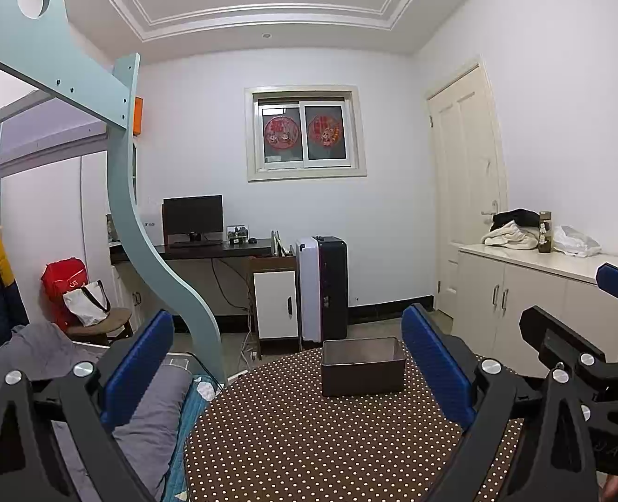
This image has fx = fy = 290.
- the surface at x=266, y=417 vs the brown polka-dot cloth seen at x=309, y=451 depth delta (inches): 3.0
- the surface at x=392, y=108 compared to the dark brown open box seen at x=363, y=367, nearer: dark brown open box seen at x=363, y=367
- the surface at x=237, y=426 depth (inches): 14.7
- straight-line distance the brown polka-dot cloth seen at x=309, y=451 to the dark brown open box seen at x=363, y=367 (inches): 6.6
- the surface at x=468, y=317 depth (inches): 54.6
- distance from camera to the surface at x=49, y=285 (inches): 44.0
